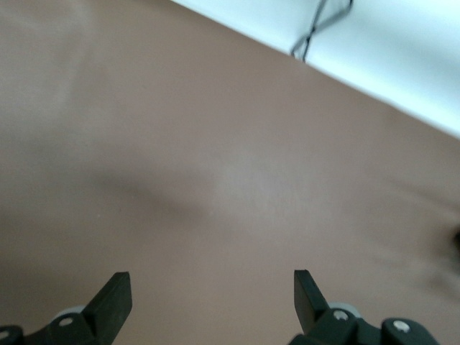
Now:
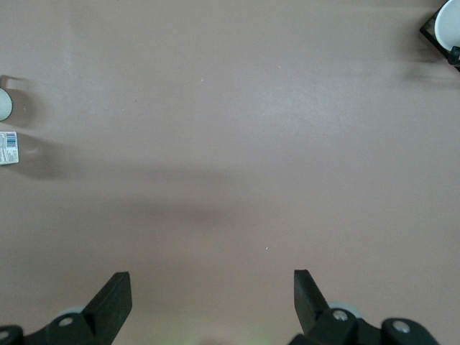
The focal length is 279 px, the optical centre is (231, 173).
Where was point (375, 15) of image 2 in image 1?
[415, 206]
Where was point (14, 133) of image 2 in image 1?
out of view
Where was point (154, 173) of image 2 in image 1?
hidden
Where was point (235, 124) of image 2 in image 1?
[233, 280]
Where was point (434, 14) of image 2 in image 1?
out of view
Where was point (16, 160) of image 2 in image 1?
out of view
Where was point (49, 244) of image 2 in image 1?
out of view
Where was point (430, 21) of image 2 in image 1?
out of view
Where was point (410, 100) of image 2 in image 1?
[431, 308]
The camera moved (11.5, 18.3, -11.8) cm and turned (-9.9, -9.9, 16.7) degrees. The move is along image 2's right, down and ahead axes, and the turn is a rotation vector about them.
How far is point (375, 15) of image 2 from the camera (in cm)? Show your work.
In image 1: (415, 206)
Lens distortion: small
With the camera's turn undone = (415, 206) rotated by (9.9, 9.9, -16.7) degrees = (491, 89)
Shift in x = 491 - 375 = 116 px
Pixels from centre = 491 - 231 = 260 px
Depth = (focal length * move right - pixels from centre * move ahead) / shift = (279 * 11.5 - 260 * (-11.8)) / 116 = (3208.5 - (-3068)) / 116 = 6276.5 / 116 = 54.1 cm
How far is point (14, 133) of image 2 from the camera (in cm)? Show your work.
In image 1: out of view, so can't triangulate
Depth by eye ~ 62.9 cm
